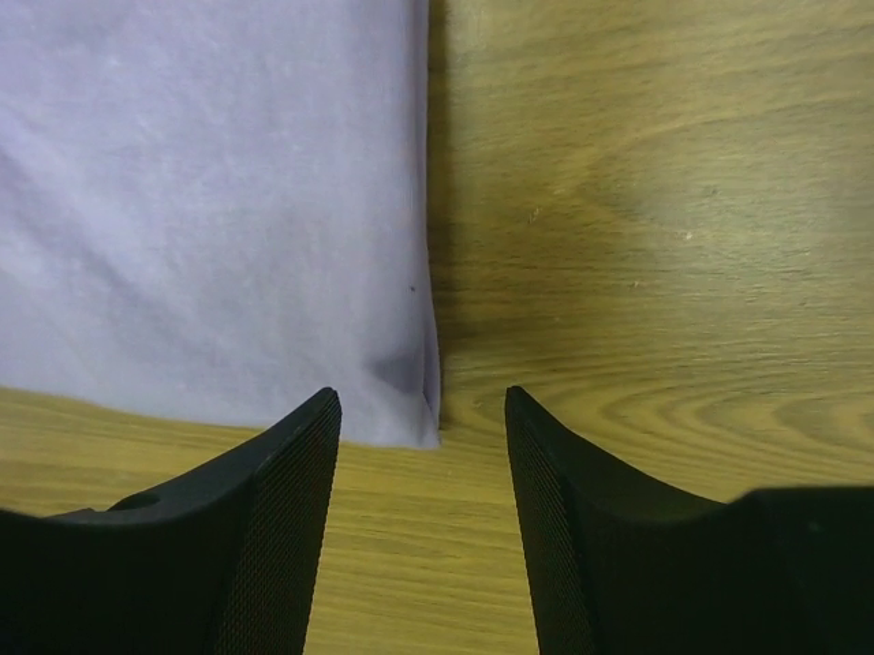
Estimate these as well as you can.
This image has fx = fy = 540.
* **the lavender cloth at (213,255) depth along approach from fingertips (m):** 0.04
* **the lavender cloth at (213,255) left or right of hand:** left
